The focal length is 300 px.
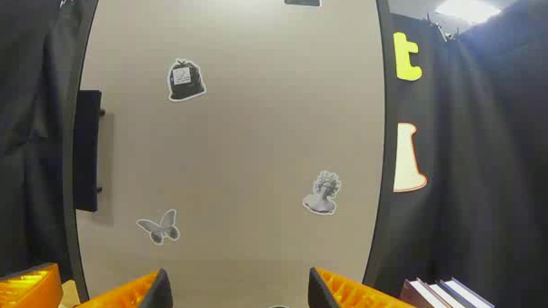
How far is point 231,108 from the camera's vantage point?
0.979 ft

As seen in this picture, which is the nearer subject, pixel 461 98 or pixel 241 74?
pixel 241 74

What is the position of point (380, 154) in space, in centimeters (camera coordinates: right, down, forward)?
(11.7, 0.1, 30.6)

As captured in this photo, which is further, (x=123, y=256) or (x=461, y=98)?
(x=461, y=98)

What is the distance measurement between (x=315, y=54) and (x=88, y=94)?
0.863 ft

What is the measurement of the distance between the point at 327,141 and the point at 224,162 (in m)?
0.11

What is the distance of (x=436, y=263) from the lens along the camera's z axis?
2.791 ft

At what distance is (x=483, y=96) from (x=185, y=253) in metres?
1.07

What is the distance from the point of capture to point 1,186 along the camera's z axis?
64.3cm

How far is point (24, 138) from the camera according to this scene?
0.78m

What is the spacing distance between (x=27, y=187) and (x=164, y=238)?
88.0 centimetres

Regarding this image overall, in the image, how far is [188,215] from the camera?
0.30 meters

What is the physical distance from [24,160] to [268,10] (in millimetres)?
1036

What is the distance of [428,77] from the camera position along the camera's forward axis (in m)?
1.13

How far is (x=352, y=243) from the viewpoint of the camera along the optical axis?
310 mm

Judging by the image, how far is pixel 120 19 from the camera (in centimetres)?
29.0

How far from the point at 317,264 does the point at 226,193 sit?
0.464 feet

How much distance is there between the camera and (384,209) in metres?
0.31

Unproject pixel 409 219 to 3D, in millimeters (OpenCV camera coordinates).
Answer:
(531, 288, 1021)

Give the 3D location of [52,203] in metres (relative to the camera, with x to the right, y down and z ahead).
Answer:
(-0.785, 0.213, 0.809)

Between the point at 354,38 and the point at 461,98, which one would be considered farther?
the point at 461,98
